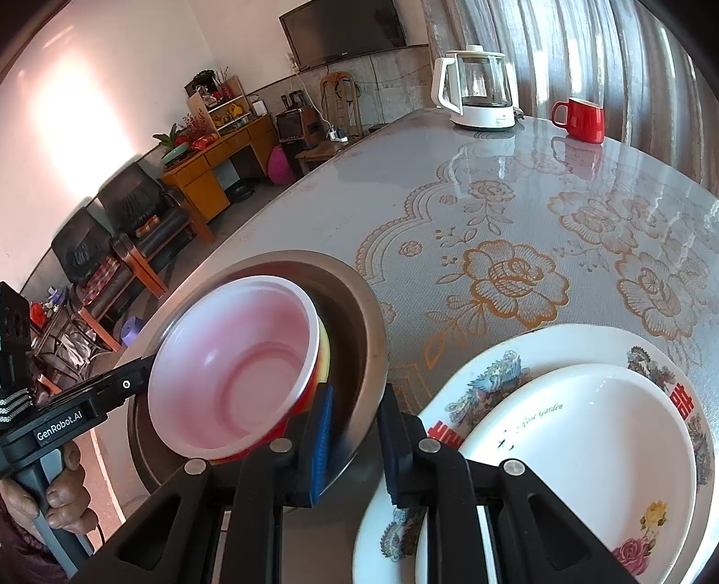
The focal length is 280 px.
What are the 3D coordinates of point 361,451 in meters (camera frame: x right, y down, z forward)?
(0.001, 0.089, 0.139)

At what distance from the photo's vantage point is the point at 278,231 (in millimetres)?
327

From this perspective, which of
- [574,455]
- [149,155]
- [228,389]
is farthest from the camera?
[149,155]

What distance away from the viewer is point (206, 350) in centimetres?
16.8

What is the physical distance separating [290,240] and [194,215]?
237.3cm

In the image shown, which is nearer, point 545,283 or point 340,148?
point 545,283

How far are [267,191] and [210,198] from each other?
591mm

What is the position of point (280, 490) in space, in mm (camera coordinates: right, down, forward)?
(-21, 52, 59)

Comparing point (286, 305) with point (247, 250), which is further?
point (247, 250)

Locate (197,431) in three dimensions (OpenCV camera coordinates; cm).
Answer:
(-9.6, 8.0, 13.0)

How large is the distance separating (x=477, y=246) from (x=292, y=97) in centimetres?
261.2

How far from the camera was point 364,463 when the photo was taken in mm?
133

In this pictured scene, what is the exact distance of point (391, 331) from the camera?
0.191 meters

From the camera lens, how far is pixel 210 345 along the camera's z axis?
0.169 meters

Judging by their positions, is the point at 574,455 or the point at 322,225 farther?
the point at 322,225

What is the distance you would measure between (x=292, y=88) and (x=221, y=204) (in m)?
1.277

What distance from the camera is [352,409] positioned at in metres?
0.106

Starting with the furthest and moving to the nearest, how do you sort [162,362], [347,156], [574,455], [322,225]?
[347,156]
[322,225]
[162,362]
[574,455]

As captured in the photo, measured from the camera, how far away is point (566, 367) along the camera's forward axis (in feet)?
0.336

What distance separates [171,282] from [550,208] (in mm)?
2527

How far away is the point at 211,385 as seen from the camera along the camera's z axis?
0.162 meters

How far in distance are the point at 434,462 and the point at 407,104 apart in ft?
7.136

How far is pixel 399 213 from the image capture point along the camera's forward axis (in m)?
0.289
